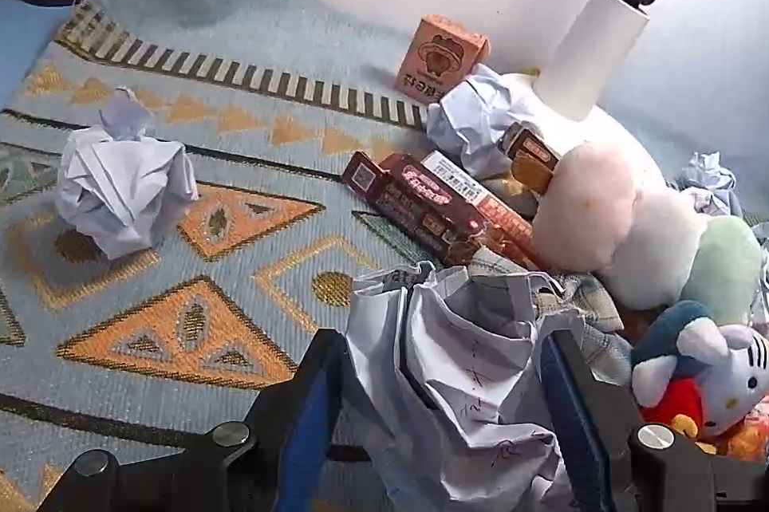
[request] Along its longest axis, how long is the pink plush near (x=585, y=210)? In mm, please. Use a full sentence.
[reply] The actual length of the pink plush near (x=585, y=210) is close to 55 millimeters.
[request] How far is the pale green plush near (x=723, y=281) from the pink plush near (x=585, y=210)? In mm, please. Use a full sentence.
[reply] The vector from the pale green plush near (x=723, y=281) to the pink plush near (x=585, y=210) has a length of 72 millimeters.
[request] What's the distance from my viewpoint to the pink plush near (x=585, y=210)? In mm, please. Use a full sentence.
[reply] From where the picture was taken, the pink plush near (x=585, y=210) is about 186 millimeters away.
